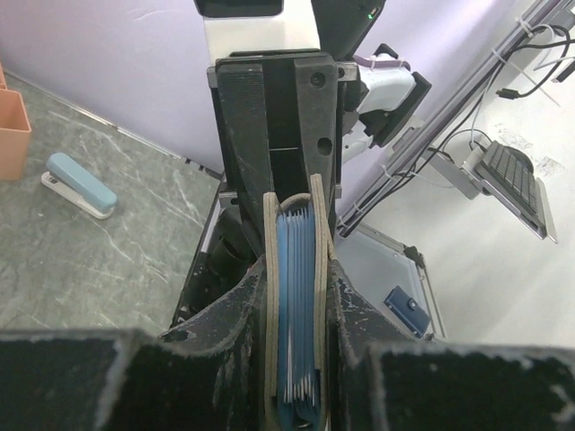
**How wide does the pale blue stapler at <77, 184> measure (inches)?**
2.0 inches

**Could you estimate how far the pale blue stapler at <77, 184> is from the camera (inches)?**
21.4 inches

